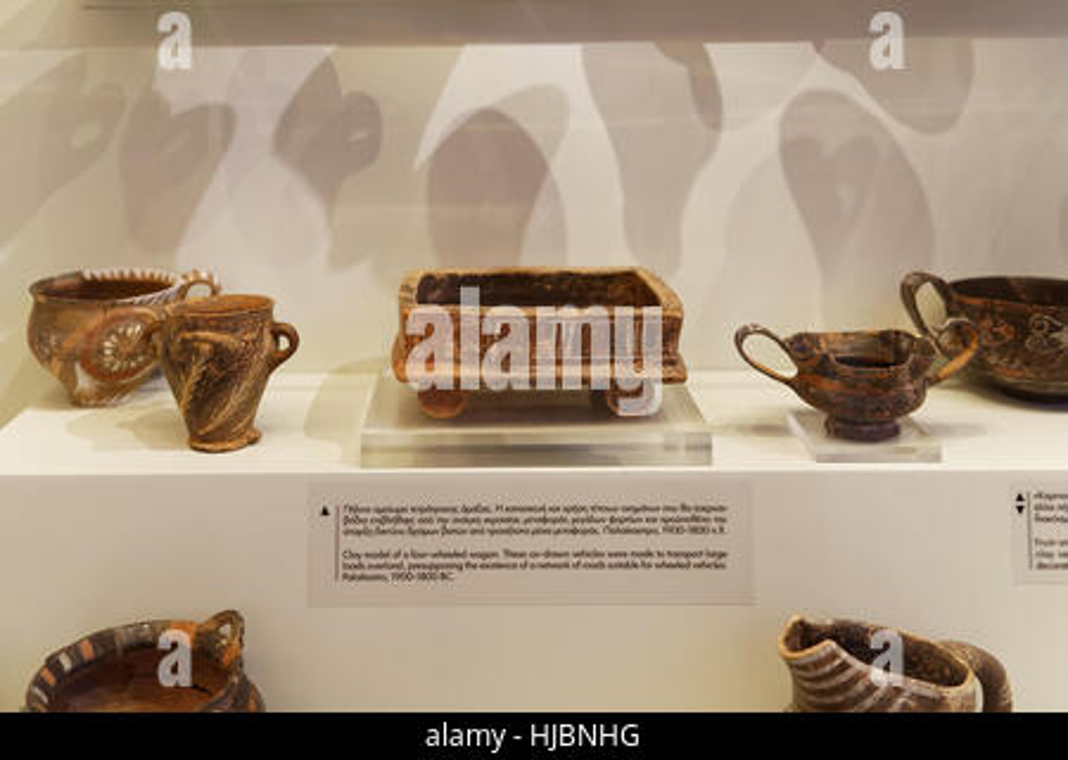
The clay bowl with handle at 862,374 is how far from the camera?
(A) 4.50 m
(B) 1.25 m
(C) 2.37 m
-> B
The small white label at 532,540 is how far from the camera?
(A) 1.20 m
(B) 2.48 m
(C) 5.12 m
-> A
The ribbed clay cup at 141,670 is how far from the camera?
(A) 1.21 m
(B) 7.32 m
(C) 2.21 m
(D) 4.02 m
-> A
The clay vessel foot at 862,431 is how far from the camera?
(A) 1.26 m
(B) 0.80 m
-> A
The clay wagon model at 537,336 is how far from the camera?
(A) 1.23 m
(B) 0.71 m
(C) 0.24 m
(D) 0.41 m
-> A
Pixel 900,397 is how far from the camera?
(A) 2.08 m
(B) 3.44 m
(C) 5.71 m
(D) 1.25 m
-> D
